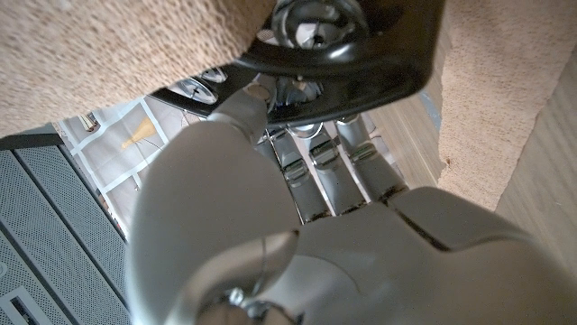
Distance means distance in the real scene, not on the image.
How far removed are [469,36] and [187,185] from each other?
0.652ft

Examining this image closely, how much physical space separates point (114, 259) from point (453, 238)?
64.25 inches

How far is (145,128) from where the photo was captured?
0.621 m

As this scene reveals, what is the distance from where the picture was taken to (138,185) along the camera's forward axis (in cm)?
65.5

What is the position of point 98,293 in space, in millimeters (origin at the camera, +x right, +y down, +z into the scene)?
(-985, 616, 1068)

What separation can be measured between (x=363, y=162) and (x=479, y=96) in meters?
0.129

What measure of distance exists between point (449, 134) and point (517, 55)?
115mm

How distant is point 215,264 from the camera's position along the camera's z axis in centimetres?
4.5

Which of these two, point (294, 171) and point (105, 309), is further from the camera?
point (105, 309)

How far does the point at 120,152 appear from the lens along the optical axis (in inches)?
25.67

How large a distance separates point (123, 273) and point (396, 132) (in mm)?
1567

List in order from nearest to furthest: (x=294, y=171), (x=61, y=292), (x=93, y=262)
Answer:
1. (x=294, y=171)
2. (x=61, y=292)
3. (x=93, y=262)

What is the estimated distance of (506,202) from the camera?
0.660ft

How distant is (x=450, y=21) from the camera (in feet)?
0.489

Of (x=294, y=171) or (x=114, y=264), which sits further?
(x=114, y=264)

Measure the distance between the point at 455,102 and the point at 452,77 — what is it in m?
0.026

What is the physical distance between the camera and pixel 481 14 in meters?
0.126

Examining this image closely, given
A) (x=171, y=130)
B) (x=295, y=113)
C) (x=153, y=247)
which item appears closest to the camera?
(x=153, y=247)

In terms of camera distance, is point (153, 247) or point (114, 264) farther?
point (114, 264)

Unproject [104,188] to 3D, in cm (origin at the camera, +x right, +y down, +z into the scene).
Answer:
(-61.3, 6.4, 68.4)

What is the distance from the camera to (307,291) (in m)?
0.050

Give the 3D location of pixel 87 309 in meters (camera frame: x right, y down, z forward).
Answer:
(-0.984, 0.652, 1.009)

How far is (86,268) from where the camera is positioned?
1.074 metres
